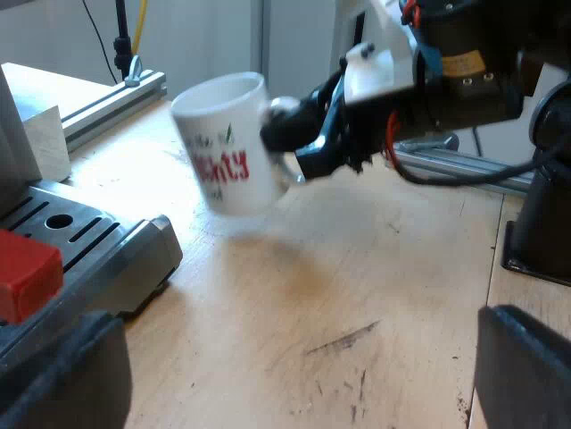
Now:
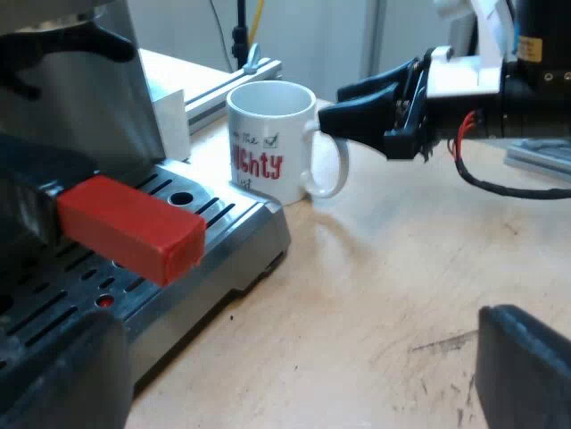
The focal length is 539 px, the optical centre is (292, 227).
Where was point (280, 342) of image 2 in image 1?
[175, 361]
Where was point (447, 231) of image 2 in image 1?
[336, 234]
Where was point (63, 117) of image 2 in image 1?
out of view
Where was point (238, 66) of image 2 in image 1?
[122, 78]
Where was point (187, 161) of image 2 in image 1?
[68, 180]
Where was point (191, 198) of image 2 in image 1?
[71, 220]
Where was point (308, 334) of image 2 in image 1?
[204, 350]
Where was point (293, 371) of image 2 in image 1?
[190, 389]
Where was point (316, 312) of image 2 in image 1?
[211, 326]
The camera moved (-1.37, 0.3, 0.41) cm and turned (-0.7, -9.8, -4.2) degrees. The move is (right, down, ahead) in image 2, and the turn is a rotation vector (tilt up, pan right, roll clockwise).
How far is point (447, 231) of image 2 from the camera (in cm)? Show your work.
Same point in image 1: (336, 234)
Lens distortion: small
Corrected for the turn = (336, 234) rotated by (0.7, 9.8, 4.2) degrees = (431, 234)
Shift in x = 431 − 447 = -16 px
Pixels from centre = 431 − 292 = 139 px
Depth = (focal length × move right − pixels from centre × move ahead) / shift = (539 × (-1.37) − 139 × 0.41) / (-16) = (-738.43 − 56.99) / (-16) = -795.42 / (-16) = 49.7 cm
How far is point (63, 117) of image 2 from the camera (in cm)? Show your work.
Same point in image 1: out of view, so can't triangulate
Estimated depth ≈ 37.1 cm
